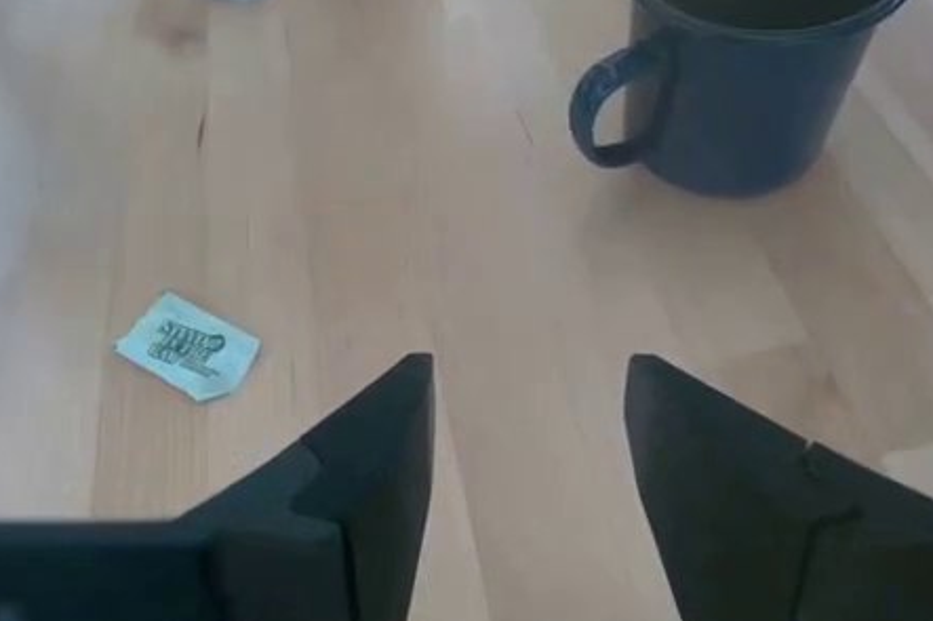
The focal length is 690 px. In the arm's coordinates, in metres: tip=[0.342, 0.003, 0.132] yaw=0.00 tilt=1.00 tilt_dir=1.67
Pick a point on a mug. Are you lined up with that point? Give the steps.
Mug: pixel (761, 38)
Spot straight below the gripper: (561, 600)
Error right in the image ≈ 0.080 m
Error up in the image ≈ 0.150 m
Image right, in the arm's axes = (cos(yaw), sin(yaw)) = (cos(0.00), sin(0.00)) = (1.000, 0.000)
Image up, in the arm's axes = (-sin(yaw), cos(yaw)) = (0.000, 1.000)
Move = error right × image right + error up × image up = 0.080 × (1.000, 0.000) + 0.150 × (0.000, 1.000) = (0.080, 0.150) m
Goal = tip + move = (0.342, 0.003) + (0.080, 0.150) = (0.422, 0.153) m
Distance to move = √(0.080² + 0.150²) = 0.170 m
Lined up (within 0.02 m)? 0.170 ≥ 0.02, so no
